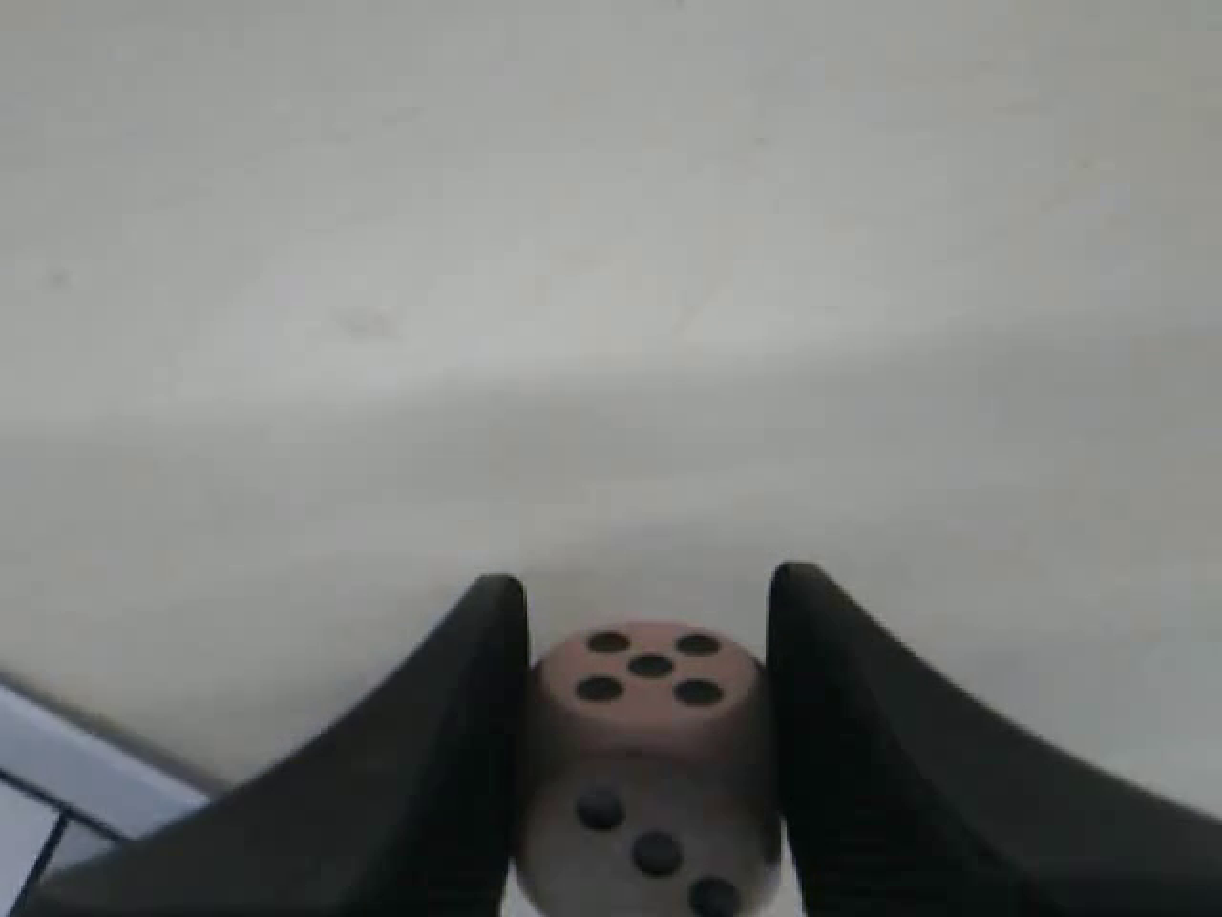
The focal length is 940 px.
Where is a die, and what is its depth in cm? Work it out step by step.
Pixel: (650, 767)
Edge pixels: (522, 768), (774, 768)
Size in pixels = 774 − 522 = 252 px
True size ≈ 2.8 cm
Depth = focal length × true size ÷ size in pixels = 940 × 2.8 ÷ 252 = 10.4 cm
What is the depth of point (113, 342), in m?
0.190
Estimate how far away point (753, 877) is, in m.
0.100
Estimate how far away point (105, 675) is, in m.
0.192
